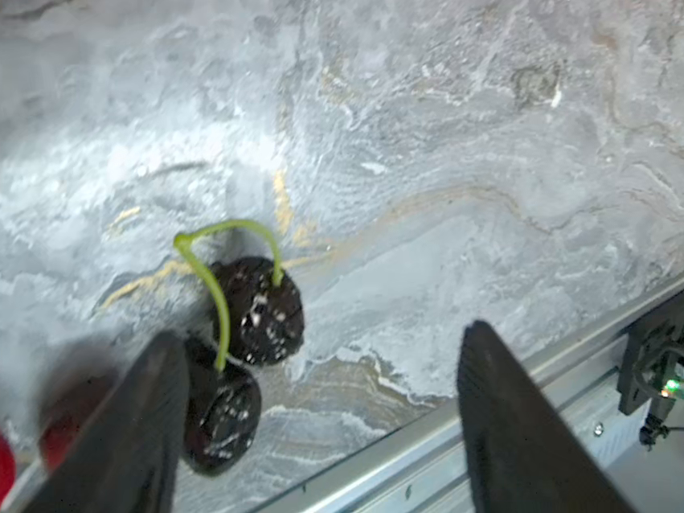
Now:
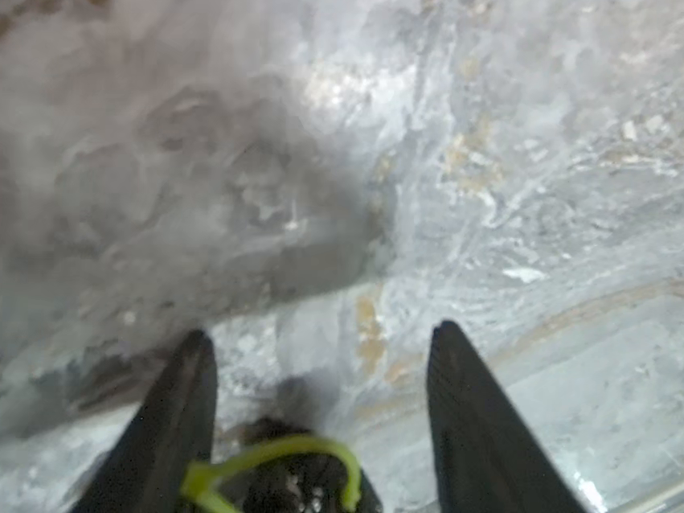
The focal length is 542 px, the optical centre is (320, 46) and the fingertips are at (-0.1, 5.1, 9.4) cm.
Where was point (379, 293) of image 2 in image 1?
[286, 171]
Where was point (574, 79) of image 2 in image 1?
[388, 35]
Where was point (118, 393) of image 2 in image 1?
[131, 227]
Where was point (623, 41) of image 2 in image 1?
[412, 14]
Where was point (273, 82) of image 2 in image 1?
[225, 24]
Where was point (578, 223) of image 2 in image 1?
[404, 133]
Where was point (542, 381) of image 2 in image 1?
[397, 257]
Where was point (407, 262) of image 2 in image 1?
[302, 150]
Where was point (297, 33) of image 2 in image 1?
out of view
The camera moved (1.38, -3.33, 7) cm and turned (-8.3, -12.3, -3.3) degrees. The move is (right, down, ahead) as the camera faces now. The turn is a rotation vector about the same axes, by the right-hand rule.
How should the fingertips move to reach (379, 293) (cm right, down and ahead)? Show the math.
Same point in image 1: (286, 171)
Lens distortion: small
Corrected for the turn = (286, 171) rotated by (8.3, 12.3, 3.3) degrees = (398, 92)
Shift in y = 92 - 293 = -201 px
Pixels from centre = 92 - 46 = 46 px
Depth = (focal length × move down - pixels from centre × move ahead) / shift = (542 × (-3.33) - 46 × 7) / (-201) = (-1804.86 - 322) / (-201) = -2126.86 / (-201) = 10.6 cm
Right of the camera ≈ 1.1 cm
Down from the camera ≈ 4.5 cm
From the fingertips = (right, down, depth) - fingertips = (1.1, 4.5, 10.6) - (-0.1, 5.1, 9.4) = (1.2, -0.6, 1.2) cm
Is that point where the fingertips would close? maybe
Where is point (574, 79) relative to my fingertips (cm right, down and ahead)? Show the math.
Same point in image 1: (388, 35)
Lens distortion: small
Corrected for the turn = (388, 35) rotated by (8.3, 12.3, 3.3) degrees = (516, -40)
Shift in y = -40 - 79 = -119 px
Pixels from centre = -40 - 46 = -86 px
Depth = (focal length × move down - pixels from centre × move ahead) / shift = (542 × (-3.33) - (-86) × 7) / (-119) = (-1804.86 - (-602)) / (-119) = -1202.86 / (-119) = 10.1 cm
Right of the camera = (x - centre x) × depth / focal length = (574 - 320) × 10.1 / 542 = 4.7 cm
Down from the camera = (y - centre y) × depth / focal length = (79 - 46) × 10.1 / 542 = 0.6 cm
From the fingertips = (right, down, depth) - fingertips = (4.7, 0.6, 10.1) - (-0.1, 5.1, 9.4) = (4.8, -4.5, 0.7) cm
Is that point where the fingertips would close? no
